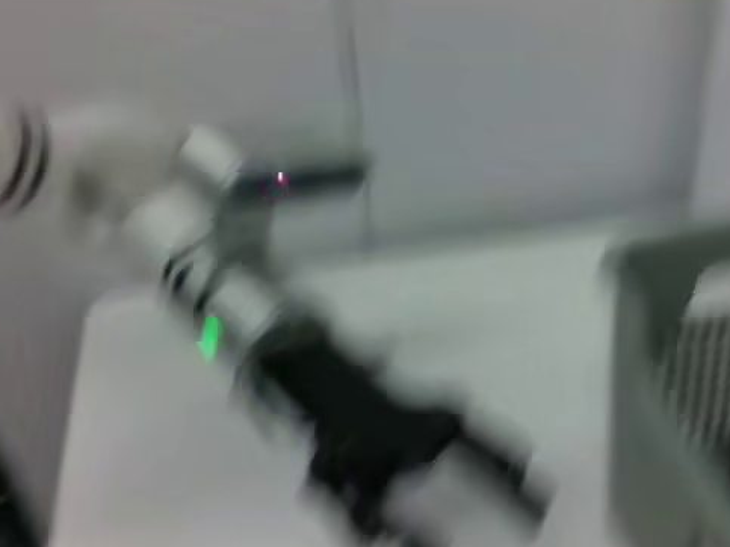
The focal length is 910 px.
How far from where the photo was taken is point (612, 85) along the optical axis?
0.85 meters

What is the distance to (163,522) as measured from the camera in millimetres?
572

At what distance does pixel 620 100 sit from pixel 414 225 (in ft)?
0.74

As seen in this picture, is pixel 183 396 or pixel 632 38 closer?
pixel 183 396

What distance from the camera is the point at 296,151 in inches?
32.75

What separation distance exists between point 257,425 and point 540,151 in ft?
1.34

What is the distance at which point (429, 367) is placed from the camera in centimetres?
67.7

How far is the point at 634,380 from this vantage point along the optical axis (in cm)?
47.5

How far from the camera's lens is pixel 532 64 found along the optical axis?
82.9cm

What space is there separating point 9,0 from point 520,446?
1.674 ft

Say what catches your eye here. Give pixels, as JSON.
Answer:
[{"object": "bin", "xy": [720, 414]}]

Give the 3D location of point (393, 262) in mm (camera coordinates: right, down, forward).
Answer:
(25, -10, 812)

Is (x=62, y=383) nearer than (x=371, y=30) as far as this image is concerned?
No

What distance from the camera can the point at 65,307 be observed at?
881mm

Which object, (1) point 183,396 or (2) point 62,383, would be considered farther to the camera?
(2) point 62,383

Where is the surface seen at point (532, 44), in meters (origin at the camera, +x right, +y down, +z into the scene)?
(0.149, -0.204, 0.819)

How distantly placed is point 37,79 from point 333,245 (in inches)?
11.18

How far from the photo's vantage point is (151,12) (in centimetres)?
74.7
